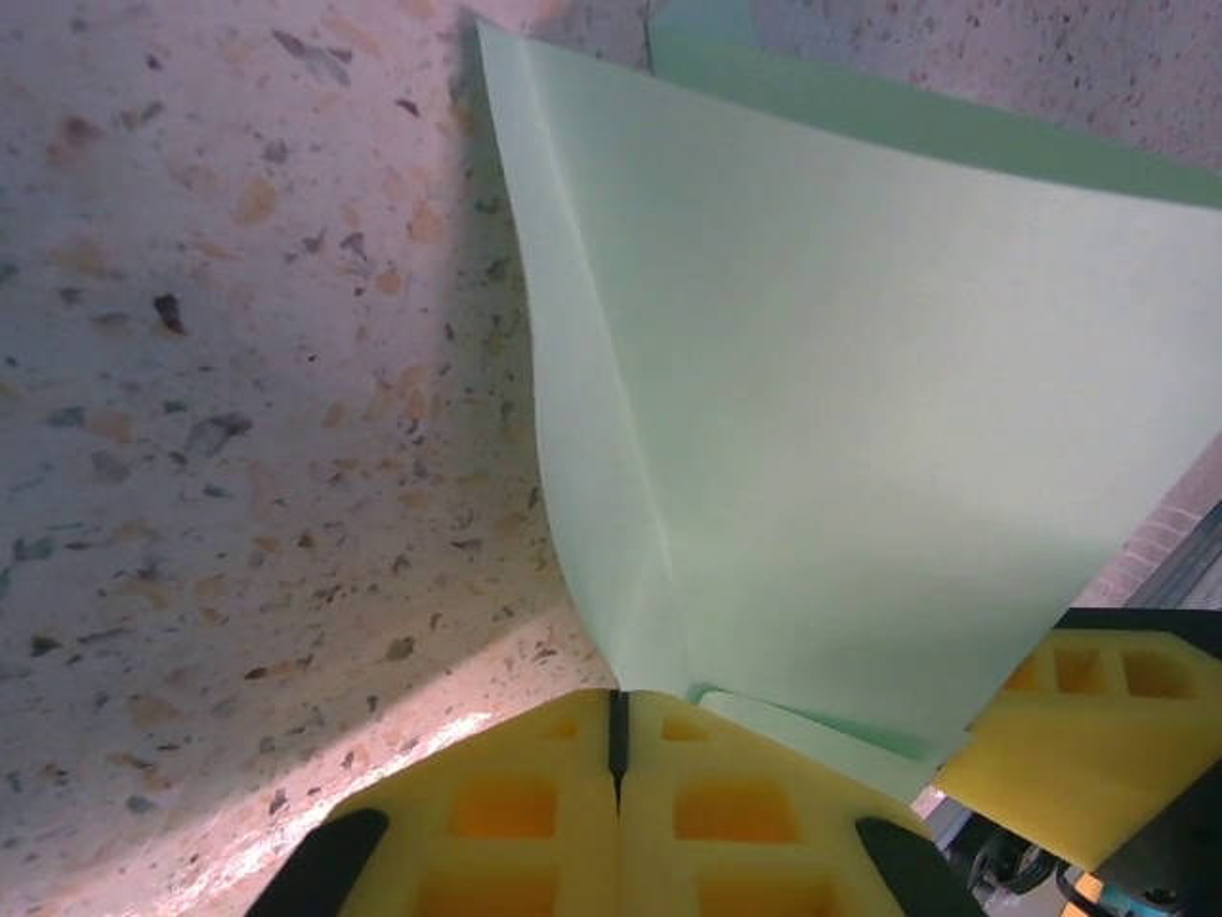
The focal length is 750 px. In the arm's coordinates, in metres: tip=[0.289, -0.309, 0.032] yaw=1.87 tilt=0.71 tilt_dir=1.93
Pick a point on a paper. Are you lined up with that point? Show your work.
Paper: at (842, 404)
Spot straight below the gripper: (526, 647)
Gap right in the picture ~ 0.030 m
Gap up in the picture ~ 0.038 m
Picture right, in the arm's axes = (cos(yaw), sin(yaw)) = (cos(1.87), sin(1.87)) = (-0.295, 0.956)
Picture up, in the arm's axes = (-sin(yaw), cos(yaw)) = (-0.956, -0.295)
Move = gap right * picture right + gap up * picture up = 0.030 * (-0.295, 0.956) + 0.038 * (-0.956, -0.295) = (-0.045, 0.017) m
New position = tip + move = (0.289, -0.309) + (-0.045, 0.017) = (0.244, -0.292) m
Distance to move = sqrt((-0.045)**2 + 0.017**2) = 0.048 m
Lined up (within 0.02 m)? 0.048 >= 0.02, so no
